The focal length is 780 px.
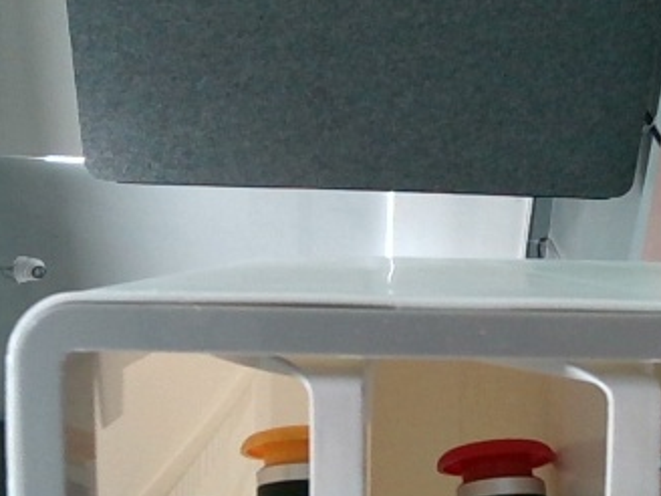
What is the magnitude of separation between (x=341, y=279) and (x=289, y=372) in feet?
0.159

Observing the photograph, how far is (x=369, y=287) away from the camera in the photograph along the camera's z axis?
0.209m

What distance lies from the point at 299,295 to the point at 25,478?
0.072 metres

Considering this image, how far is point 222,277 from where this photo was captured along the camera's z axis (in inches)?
9.58

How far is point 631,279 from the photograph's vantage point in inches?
10.44

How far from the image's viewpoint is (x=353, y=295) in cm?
17.1

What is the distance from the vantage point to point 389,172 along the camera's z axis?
2.770 metres

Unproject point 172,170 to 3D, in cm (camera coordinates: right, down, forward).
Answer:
(-55.7, -27.3, 279.6)

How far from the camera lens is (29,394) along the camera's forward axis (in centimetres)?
16.9

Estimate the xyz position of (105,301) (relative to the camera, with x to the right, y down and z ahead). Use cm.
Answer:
(-4.8, 1.2, 16.9)

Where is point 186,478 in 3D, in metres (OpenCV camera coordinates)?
(-0.048, 0.077, 0.260)

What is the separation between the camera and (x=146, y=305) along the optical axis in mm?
169

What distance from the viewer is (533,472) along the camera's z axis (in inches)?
9.87

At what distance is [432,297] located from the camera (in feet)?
0.598
